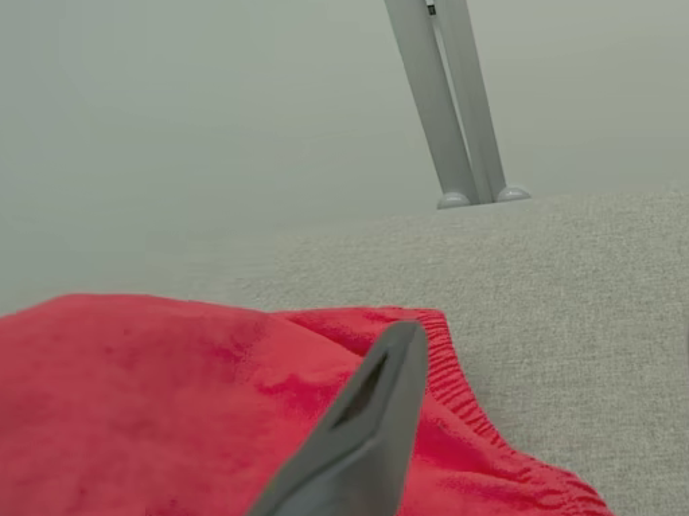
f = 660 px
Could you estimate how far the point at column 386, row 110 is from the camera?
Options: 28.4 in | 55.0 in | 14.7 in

28.4 in

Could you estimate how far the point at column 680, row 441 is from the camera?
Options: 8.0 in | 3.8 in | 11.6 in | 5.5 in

8.0 in

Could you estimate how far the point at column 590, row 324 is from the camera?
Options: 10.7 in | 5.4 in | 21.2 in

10.7 in

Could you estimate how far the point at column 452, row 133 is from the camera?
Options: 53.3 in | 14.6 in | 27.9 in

27.9 in

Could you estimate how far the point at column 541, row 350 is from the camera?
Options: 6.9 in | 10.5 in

10.5 in

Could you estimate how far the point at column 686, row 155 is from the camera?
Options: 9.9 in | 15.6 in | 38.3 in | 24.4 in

24.4 in

